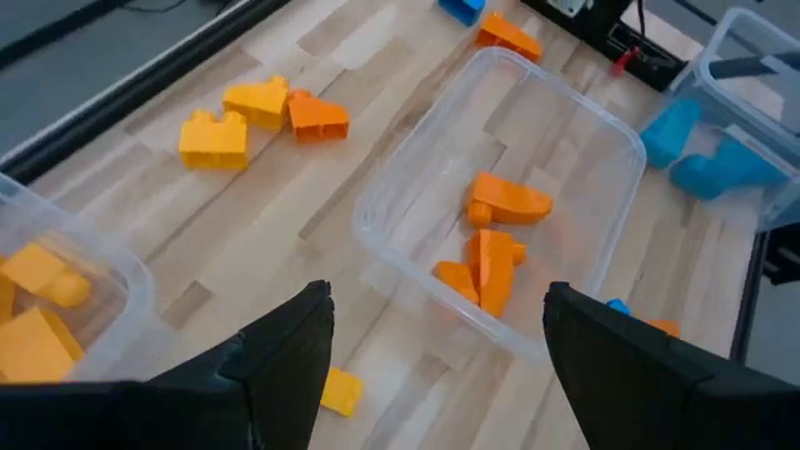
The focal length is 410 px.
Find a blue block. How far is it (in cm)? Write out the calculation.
Pixel: (665, 135)
Edges: (658, 118), (684, 144)
Apparent size = √((684 − 658)² + (144 − 118)²) = 37 px
Physical size ≈ 5.2 cm
Distance from the camera = focal length × physical size / apparent size = 410 × 5.2 / 37 = 57.6 cm
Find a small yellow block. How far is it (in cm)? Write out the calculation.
Pixel: (343, 389)
Edges: (334, 410), (348, 374)
Apparent size = √((348 − 334)² + (410 − 374)²) = 39 px
Physical size ≈ 3.1 cm
Distance from the camera = focal length × physical size / apparent size = 410 × 3.1 / 39 = 32.6 cm
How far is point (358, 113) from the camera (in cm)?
50.5
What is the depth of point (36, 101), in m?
1.291
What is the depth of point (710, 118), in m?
0.500
